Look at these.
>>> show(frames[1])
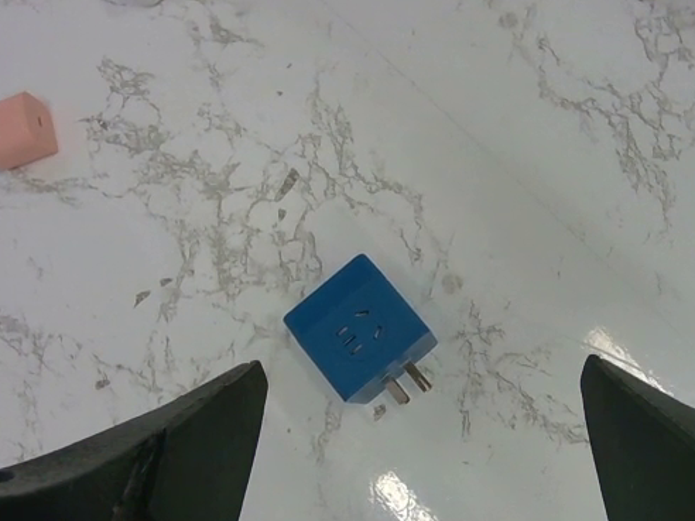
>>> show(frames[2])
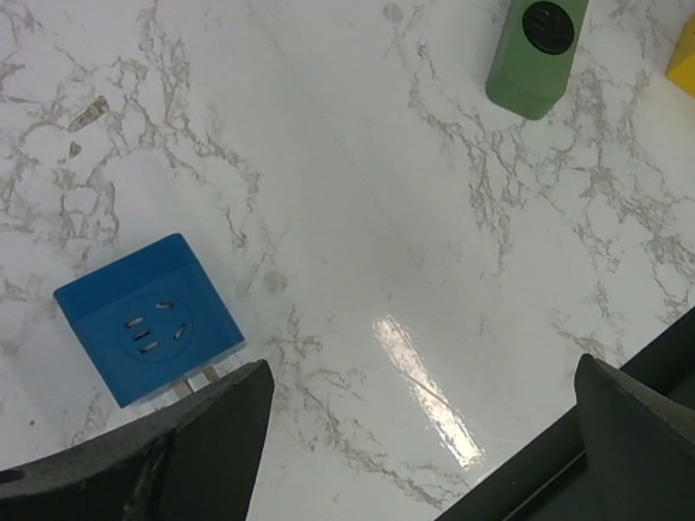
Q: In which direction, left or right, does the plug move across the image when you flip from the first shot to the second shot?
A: left
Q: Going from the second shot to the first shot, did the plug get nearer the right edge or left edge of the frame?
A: right edge
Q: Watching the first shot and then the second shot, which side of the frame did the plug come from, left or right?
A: right
